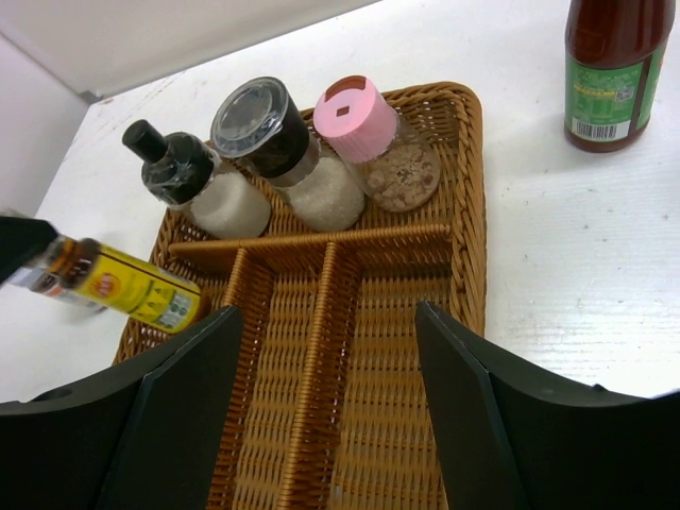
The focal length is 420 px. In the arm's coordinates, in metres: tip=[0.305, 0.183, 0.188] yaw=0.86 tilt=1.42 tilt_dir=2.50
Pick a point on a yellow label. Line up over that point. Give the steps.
Yellow label: at (125, 284)
Going straight down, the gripper lands at: (446, 398)
Error right in the picture ~ -0.174 m
Error up in the picture ~ 0.068 m
Picture right, in the arm's axes = (cos(yaw), sin(yaw)) = (cos(0.86), sin(0.86)) = (0.652, 0.758)
Picture up, in the arm's axes = (-sin(yaw), cos(yaw)) = (-0.758, 0.652)
Move = error right * picture right + error up * picture up = -0.174 * (0.652, 0.758) + 0.068 * (-0.758, 0.652) = (-0.165, -0.088) m
Goal = tip + move = (0.305, 0.183) + (-0.165, -0.088) = (0.140, 0.095) m
Distance to move = sqrt((-0.165)**2 + (-0.088)**2) = 0.187 m
Lined up before the move (within 0.02 m)? 0.187 >= 0.02, so no
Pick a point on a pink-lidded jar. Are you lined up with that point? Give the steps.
Pink-lidded jar: at (397, 167)
Going straight down, the gripper lands at: (446, 398)
Error right in the picture ~ 0.003 m
Error up in the picture ~ 0.147 m
Picture right, in the arm's axes = (cos(yaw), sin(yaw)) = (cos(0.86), sin(0.86)) = (0.652, 0.758)
Picture up, in the arm's axes = (-sin(yaw), cos(yaw)) = (-0.758, 0.652)
Move = error right * picture right + error up * picture up = 0.003 * (0.652, 0.758) + 0.147 * (-0.758, 0.652) = (-0.109, 0.098) m
Goal = tip + move = (0.305, 0.183) + (-0.109, 0.098) = (0.196, 0.281) m
Distance to move = sqrt((-0.109)**2 + 0.098**2) = 0.147 m
Lined up (within 0.02 m)? 0.147 >= 0.02, so no
